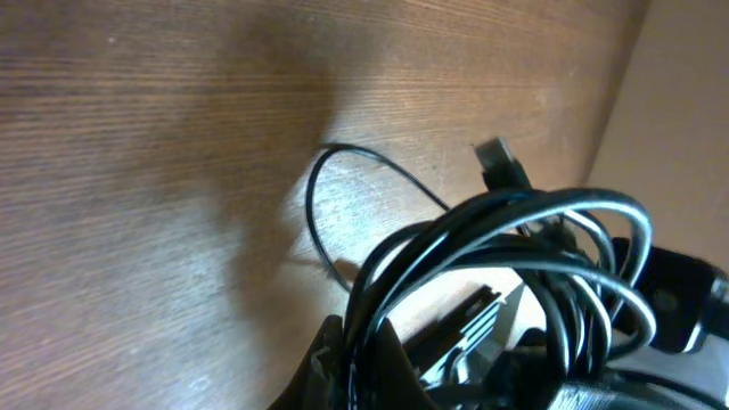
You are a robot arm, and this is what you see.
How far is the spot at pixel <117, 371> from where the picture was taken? That's 6.1 inches.
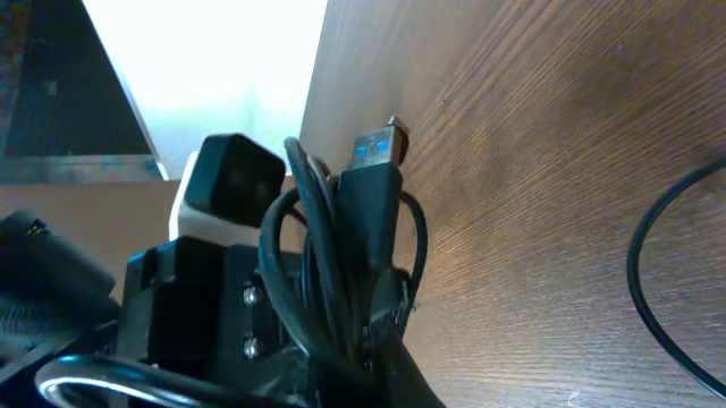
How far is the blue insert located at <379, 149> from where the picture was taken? That's 4.6 inches.
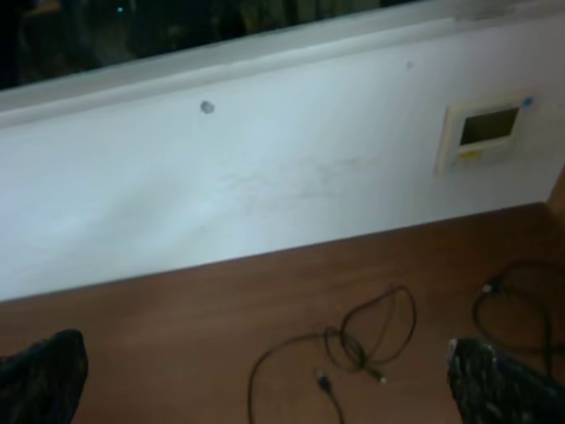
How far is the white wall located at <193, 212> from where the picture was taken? That's 25.8 inches.
